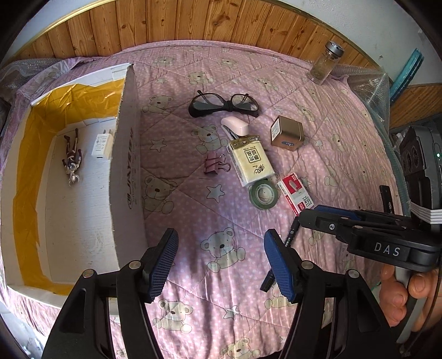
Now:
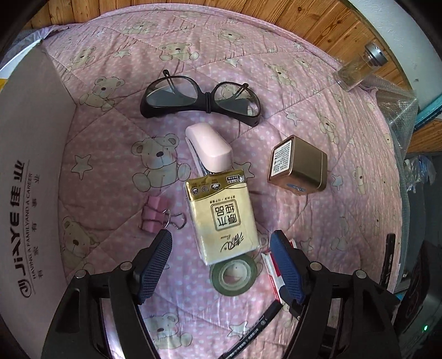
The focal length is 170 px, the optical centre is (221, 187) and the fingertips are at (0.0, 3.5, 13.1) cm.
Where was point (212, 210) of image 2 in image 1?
[245, 153]
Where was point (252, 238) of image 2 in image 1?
[269, 167]
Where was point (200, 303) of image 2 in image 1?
[247, 218]
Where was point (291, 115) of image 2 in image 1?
[277, 108]
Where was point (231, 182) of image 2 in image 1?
[252, 140]
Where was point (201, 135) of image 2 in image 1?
[231, 120]
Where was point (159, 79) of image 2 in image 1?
[197, 96]
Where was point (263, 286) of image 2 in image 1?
[284, 206]
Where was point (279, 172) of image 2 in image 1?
[276, 136]
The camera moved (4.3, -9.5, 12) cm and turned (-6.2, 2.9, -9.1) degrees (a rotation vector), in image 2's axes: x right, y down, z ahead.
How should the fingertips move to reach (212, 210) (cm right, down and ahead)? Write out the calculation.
In image 1: (245, 153)
Lens distortion: small
With the camera's turn undone = (245, 153) rotated by (6.2, -2.9, 9.1) degrees = (243, 137)
Shift in y = 137 - 210 = -73 px
Pixels from centre = 137 - 187 = -50 px
Depth = (focal length * move down - pixels from centre * move ahead) / shift = (170 * (-9.5) - (-50) * 12) / (-73) = (-1615 - (-600)) / (-73) = -1015 / (-73) = 13.9 cm
Right of the camera = (x - centre x) * depth / focal length = (212 - 221) * 13.9 / 170 = -0.7 cm
Down from the camera = (y - centre y) * depth / focal length = (210 - 187) * 13.9 / 170 = 1.9 cm
From the fingertips = (right, down, depth) - fingertips = (-0.7, 1.9, 13.9) - (0.0, 3.5, 13.1) = (-0.7, -1.6, 0.8) cm
Between the fingers? maybe
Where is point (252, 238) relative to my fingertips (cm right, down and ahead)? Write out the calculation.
In image 1: (269, 167)
Lens distortion: small
With the camera's turn undone = (269, 167) rotated by (6.2, -2.9, 9.1) degrees = (265, 156)
Shift in y = 156 - 238 = -82 px
Pixels from centre = 156 - 187 = -31 px
Depth = (focal length * move down - pixels from centre * move ahead) / shift = (170 * (-9.5) - (-31) * 12) / (-82) = (-1615 - (-372)) / (-82) = -1243 / (-82) = 15.2 cm
Right of the camera ≈ 3.0 cm
Down from the camera ≈ 4.8 cm
From the fingertips = (right, down, depth) - fingertips = (3.0, 4.8, 15.2) - (0.0, 3.5, 13.1) = (3.0, 1.3, 2.1) cm
Between the fingers? no
